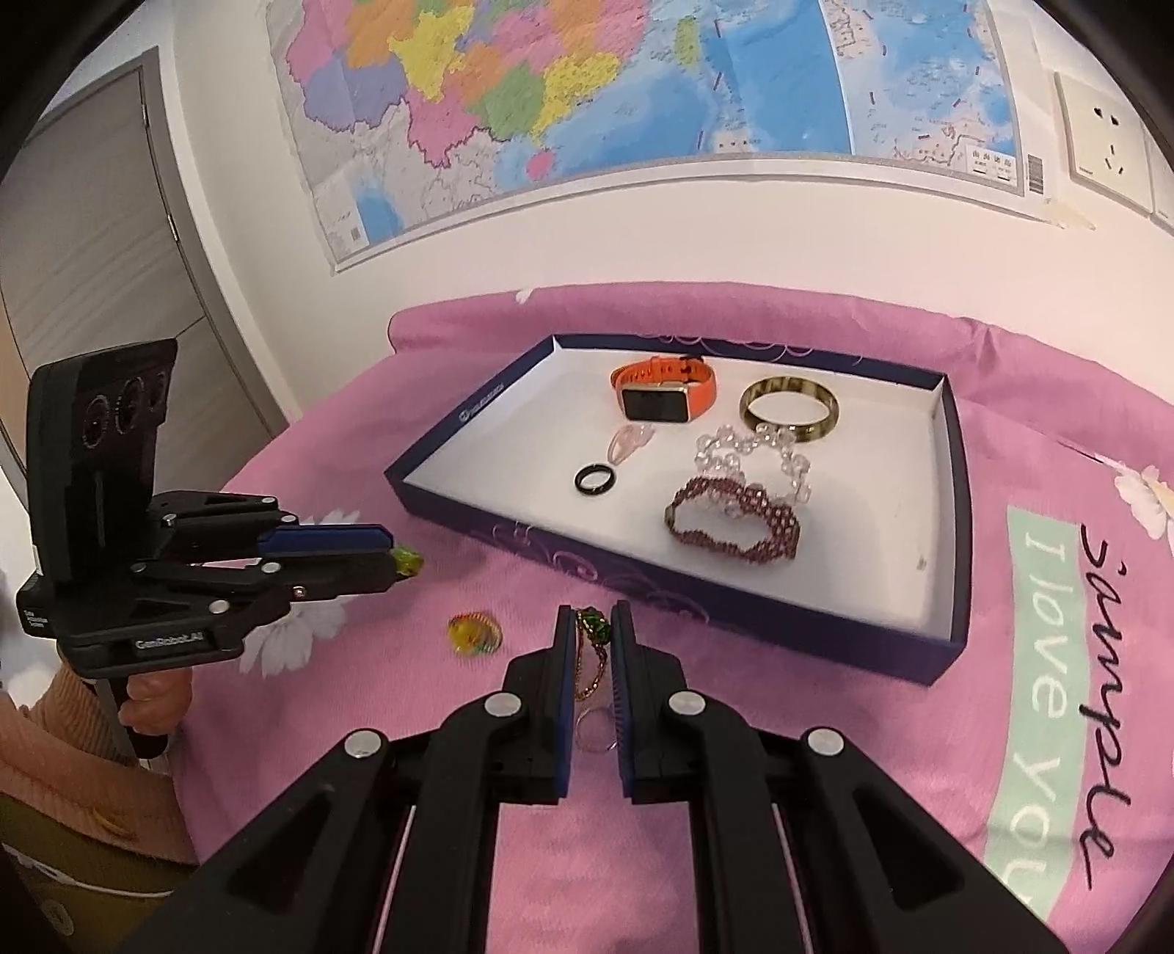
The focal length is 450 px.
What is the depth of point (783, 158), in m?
0.231
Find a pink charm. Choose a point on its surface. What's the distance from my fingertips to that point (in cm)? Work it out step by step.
Where the fingertips would meet: at (593, 631), depth ≈ 12.9 cm
Pink charm: at (629, 439), depth ≈ 25.6 cm
Ahead = object depth − fingertip depth = 25.6 − 12.9 = 12.7 cm
Right of the fingertips ≈ 2.2 cm
Down from the fingertips ≈ -7.6 cm
Straight-line distance = √(ahead² + right² + down²) = √(12.7² + 2.2² + (-7.6)²) = 15.0 cm
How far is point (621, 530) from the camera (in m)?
0.217
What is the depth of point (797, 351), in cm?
25.1
